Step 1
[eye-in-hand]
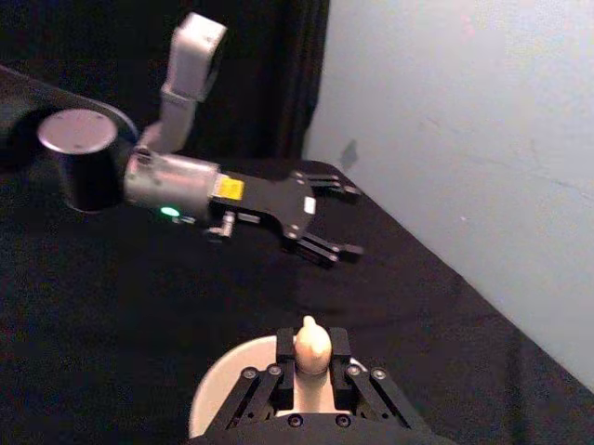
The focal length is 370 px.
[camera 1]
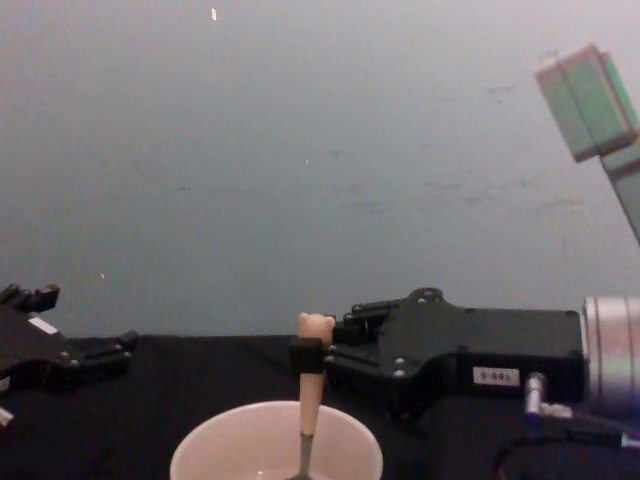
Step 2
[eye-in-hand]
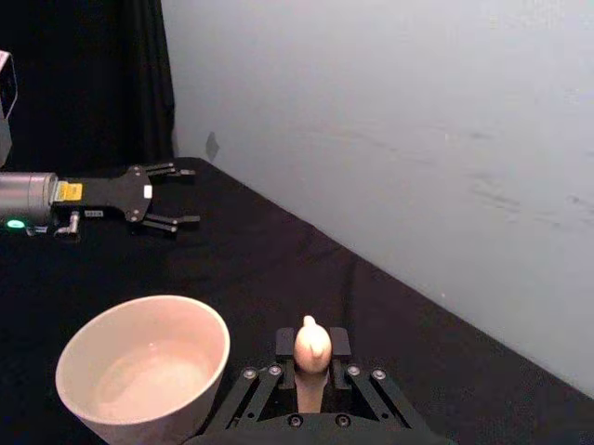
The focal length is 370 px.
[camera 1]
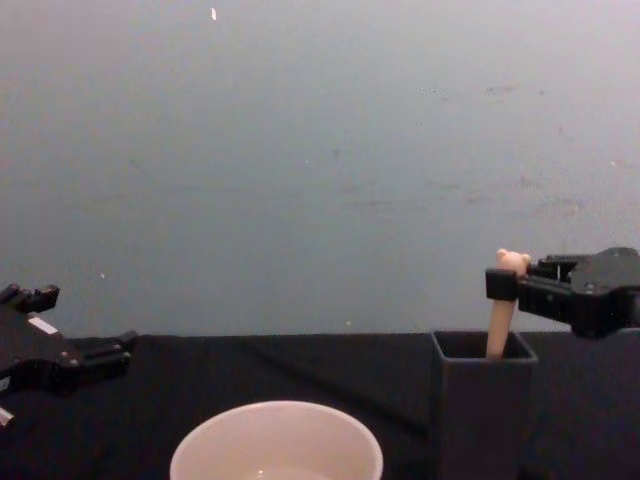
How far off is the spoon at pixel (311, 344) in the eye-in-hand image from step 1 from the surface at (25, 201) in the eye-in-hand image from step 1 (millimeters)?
The distance of the surface at (25, 201) in the eye-in-hand image from step 1 from the spoon at pixel (311, 344) in the eye-in-hand image from step 1 is about 554 mm.
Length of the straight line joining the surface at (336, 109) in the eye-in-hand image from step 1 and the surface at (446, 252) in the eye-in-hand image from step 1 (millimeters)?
The vector from the surface at (336, 109) in the eye-in-hand image from step 1 to the surface at (446, 252) in the eye-in-hand image from step 1 has a length of 439 mm.
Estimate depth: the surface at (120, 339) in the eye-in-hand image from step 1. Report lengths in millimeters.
The scene depth at the surface at (120, 339) in the eye-in-hand image from step 1 is 344 mm.
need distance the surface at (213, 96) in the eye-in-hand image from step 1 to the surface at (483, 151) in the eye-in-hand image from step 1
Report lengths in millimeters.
The Euclidean distance from the surface at (213, 96) in the eye-in-hand image from step 1 to the surface at (483, 151) in the eye-in-hand image from step 1 measures 632 mm.
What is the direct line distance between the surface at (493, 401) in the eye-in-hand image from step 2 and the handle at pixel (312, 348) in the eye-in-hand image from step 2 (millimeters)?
The Euclidean distance from the surface at (493, 401) in the eye-in-hand image from step 2 to the handle at pixel (312, 348) in the eye-in-hand image from step 2 measures 304 mm.
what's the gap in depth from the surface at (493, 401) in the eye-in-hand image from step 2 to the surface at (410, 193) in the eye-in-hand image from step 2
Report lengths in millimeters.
Depth-wise, the surface at (410, 193) in the eye-in-hand image from step 2 exceeds the surface at (493, 401) in the eye-in-hand image from step 2 by 124 mm.
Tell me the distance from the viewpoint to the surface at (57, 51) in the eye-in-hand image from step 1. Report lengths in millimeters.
Measured from the camera, the surface at (57, 51) in the eye-in-hand image from step 1 is 716 mm away.
